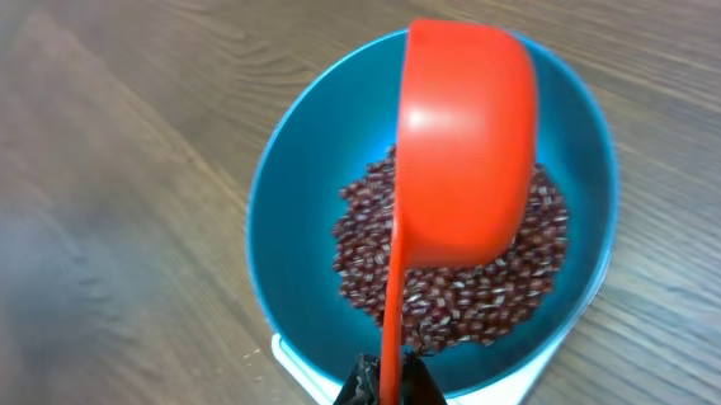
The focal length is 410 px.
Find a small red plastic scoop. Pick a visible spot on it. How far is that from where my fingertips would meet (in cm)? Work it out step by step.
Where the fingertips would meet: at (399, 378), depth ≈ 9.5 cm
Small red plastic scoop: at (470, 99), depth ≈ 9.1 cm
Ahead = object depth − fingertip depth = 9.1 − 9.5 = -0.4 cm
Right of the fingertips ≈ 1.6 cm
Down from the fingertips ≈ -6.3 cm
Distance = √(ahead² + right² + down²) = √((-0.4)² + 1.6² + (-6.3)²) = 6.5 cm
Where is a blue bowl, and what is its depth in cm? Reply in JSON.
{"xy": [334, 133], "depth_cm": 23.2}
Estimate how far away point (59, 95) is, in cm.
53.3
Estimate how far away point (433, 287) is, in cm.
20.7
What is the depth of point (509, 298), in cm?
19.4
